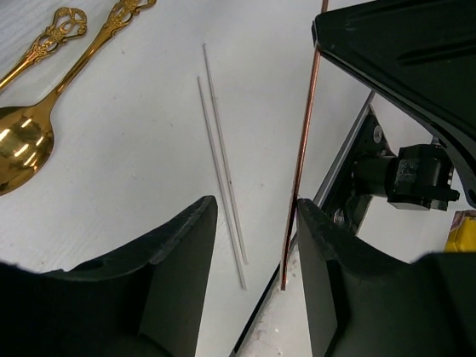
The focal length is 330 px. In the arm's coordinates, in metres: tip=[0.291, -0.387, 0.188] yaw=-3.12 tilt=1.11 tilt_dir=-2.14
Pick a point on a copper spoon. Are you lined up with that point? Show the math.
Copper spoon: at (25, 126)
Where the gripper would land if lowered vertically: (110, 181)
Error right in the image ~ -0.056 m
Error up in the image ~ 0.038 m
Image right, in the arm's axes = (cos(yaw), sin(yaw)) = (cos(-3.12), sin(-3.12)) = (-1.000, -0.022)
Image up, in the arm's axes = (-sin(yaw), cos(yaw)) = (0.022, -1.000)
Move = error right * image right + error up * image up = -0.056 * (-1.000, -0.022) + 0.038 * (0.022, -1.000) = (0.057, -0.037) m
New position = tip + move = (0.291, -0.387) + (0.057, -0.037) = (0.348, -0.424) m
Distance to move = sqrt(0.057**2 + (-0.037)**2) = 0.068 m
Lined up (within 0.02 m)? 0.068 >= 0.02, so no
